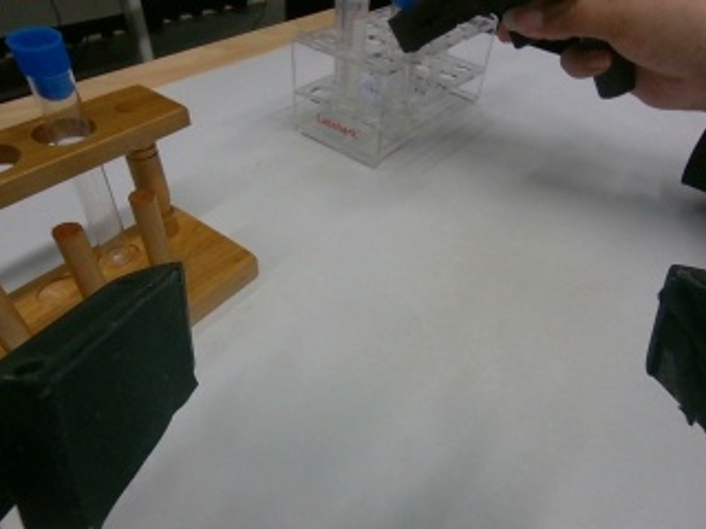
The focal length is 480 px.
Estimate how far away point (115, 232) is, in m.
0.226
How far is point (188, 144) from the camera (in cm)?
34.7
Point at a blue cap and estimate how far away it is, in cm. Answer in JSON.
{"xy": [36, 42], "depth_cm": 16.2}
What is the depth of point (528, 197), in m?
0.331
